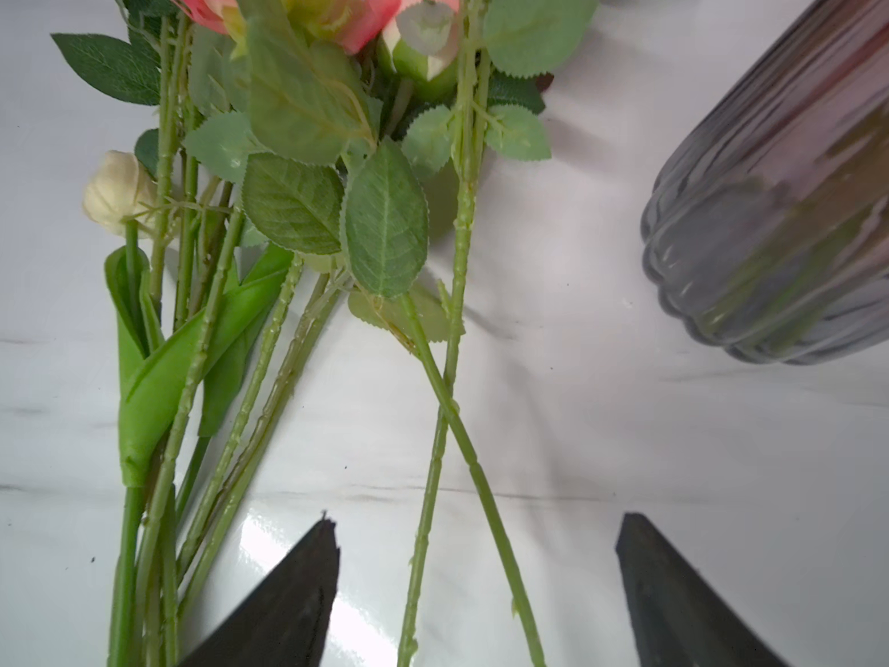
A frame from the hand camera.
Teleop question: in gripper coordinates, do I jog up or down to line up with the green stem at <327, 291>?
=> Go up.
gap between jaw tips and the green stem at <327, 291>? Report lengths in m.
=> I estimate 0.132 m.
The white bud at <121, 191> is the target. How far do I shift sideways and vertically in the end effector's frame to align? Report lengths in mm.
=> It's 180 mm left and 59 mm up in the gripper's frame.
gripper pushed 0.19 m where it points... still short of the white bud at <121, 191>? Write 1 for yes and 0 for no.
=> 0
